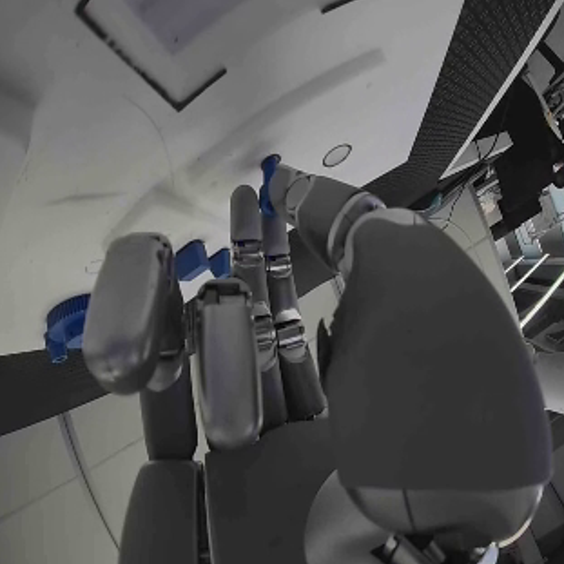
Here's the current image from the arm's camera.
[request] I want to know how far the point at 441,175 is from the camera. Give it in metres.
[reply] ~0.386 metres
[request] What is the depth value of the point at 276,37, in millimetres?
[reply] ~71 millimetres
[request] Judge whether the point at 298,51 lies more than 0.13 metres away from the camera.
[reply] no
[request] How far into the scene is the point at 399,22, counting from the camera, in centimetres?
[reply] ~7.6 centimetres
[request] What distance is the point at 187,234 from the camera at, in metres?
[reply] ~0.161 metres
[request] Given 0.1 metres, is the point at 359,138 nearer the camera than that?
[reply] no
